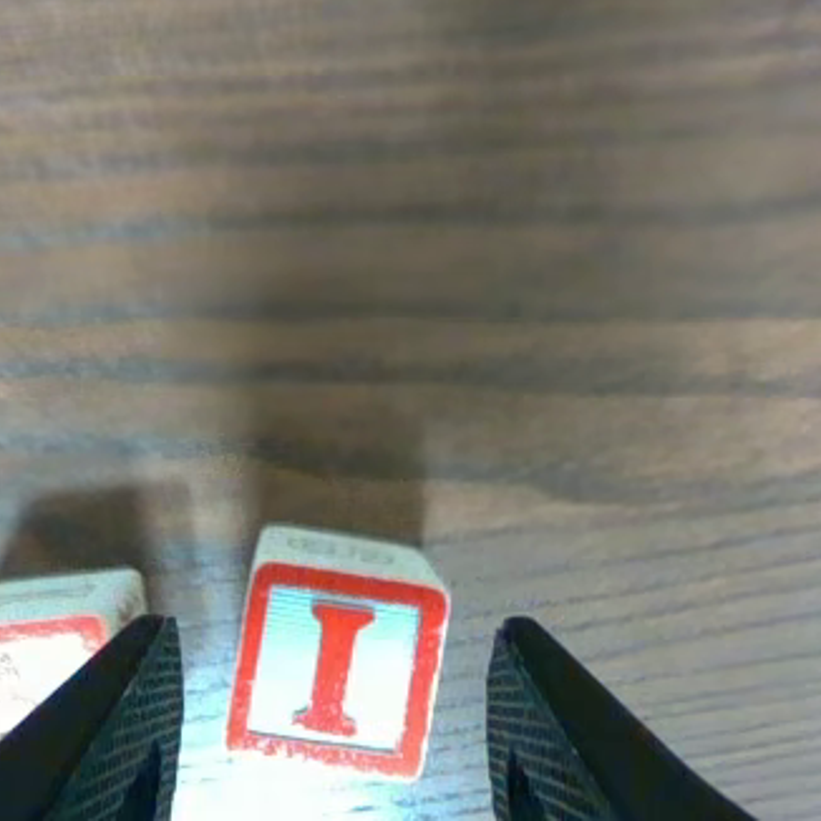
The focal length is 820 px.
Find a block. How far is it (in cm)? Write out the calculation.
Location: (348, 603)
Opposite edges: (243, 637), (439, 668)
Size in the image = √((439 - 243)² + (668 - 637)²) = 198 px
Actual size ≈ 2.9 cm
Depth = focal length · actual size / size in the image = 820 · 2.9 / 198 = 12.0 cm
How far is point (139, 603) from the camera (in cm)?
14.5
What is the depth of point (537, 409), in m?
0.15
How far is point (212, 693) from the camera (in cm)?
14.9
